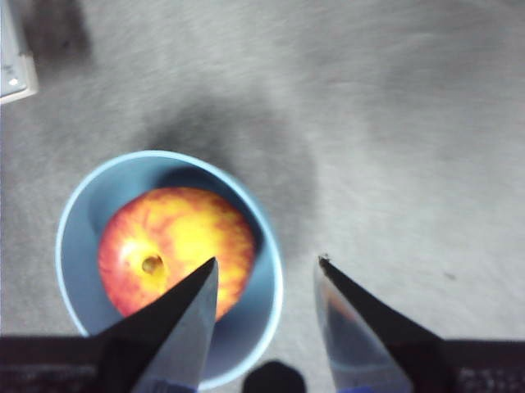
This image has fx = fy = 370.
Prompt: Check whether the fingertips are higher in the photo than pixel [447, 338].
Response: yes

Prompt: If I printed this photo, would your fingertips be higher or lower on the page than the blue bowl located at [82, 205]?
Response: lower

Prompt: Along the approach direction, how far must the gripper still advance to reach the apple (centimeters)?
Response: 3.7cm

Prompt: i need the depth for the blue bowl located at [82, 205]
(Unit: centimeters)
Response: 19.1cm

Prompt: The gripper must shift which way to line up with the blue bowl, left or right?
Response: left

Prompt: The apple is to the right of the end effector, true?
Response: no

